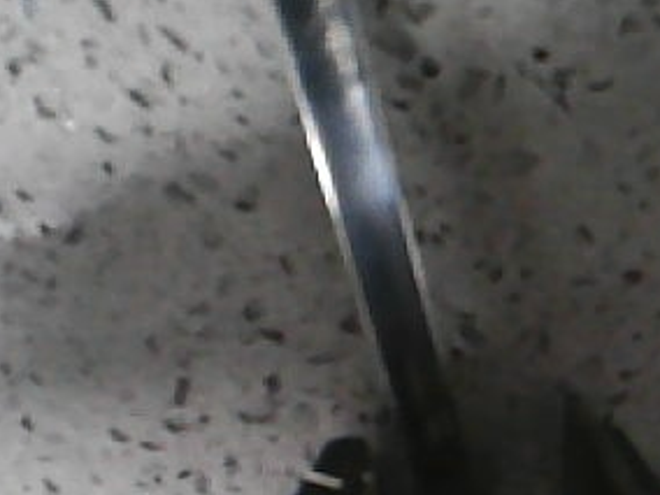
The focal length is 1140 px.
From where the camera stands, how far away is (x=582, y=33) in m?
0.112

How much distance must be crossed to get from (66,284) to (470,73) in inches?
1.85

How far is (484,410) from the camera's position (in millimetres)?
125

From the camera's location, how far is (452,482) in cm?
12.6

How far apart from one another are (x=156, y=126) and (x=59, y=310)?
0.022 meters

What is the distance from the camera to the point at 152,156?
0.387 ft

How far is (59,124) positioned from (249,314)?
0.027 meters

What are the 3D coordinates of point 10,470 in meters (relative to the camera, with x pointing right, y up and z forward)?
(-0.034, -0.024, 0.129)

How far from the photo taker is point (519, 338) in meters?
0.122

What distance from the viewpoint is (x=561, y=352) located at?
122 mm

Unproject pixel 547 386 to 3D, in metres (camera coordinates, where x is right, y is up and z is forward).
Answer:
(0.024, -0.015, 0.123)

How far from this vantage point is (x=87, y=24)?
0.114 m

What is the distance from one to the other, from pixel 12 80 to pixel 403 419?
0.174 feet

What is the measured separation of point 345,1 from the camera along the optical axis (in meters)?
0.111

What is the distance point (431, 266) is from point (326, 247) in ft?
0.036

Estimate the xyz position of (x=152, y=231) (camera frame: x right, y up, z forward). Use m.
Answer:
(-0.018, 0.002, 0.120)

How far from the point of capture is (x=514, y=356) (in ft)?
0.402
